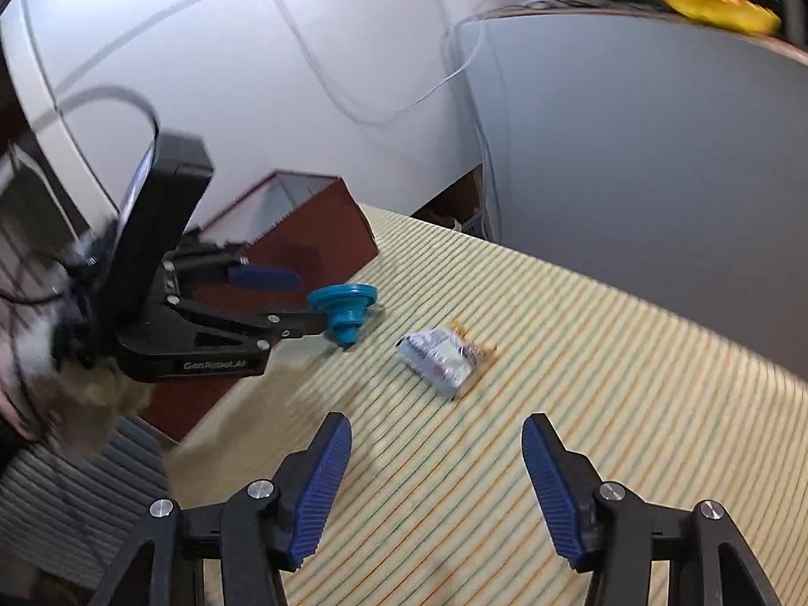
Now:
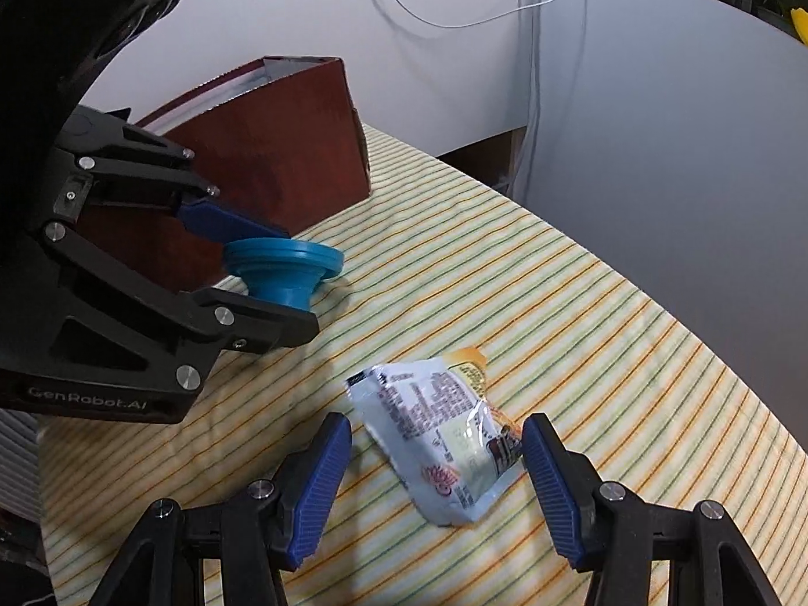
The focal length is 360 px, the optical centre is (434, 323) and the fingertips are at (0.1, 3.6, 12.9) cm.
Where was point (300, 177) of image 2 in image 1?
[334, 253]
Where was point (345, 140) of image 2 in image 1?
[354, 225]
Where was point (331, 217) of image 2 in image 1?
[357, 272]
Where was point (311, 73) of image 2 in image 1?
[323, 192]
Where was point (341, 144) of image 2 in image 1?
[353, 228]
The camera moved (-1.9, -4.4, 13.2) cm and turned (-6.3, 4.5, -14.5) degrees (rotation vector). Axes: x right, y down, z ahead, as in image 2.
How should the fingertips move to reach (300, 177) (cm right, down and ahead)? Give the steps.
In image 1: (334, 253)
Lens distortion: too large to triangulate
Estimated depth ≈ 18.8 cm
Right of the camera ≈ -7.9 cm
Down from the camera ≈ -8.5 cm
From the fingertips = (right, down, depth) − fingertips = (-7.9, -8.5, 18.8) − (0.1, 3.6, 12.9) = (-8.0, -12.1, 5.9) cm
If I closed now, would that point be between the fingertips? no
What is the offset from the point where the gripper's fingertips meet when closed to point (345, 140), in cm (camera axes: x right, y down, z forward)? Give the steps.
In image 1: (354, 225)
Lens distortion: too large to triangulate
Estimated depth ≈ 18.9 cm
Right of the camera ≈ -5.3 cm
Down from the camera ≈ -10.9 cm
From the fingertips = (right, down, depth) − fingertips = (-5.3, -10.9, 18.9) − (0.1, 3.6, 12.9) = (-5.4, -14.5, 6.0) cm
If I closed now, would that point be between the fingertips? no
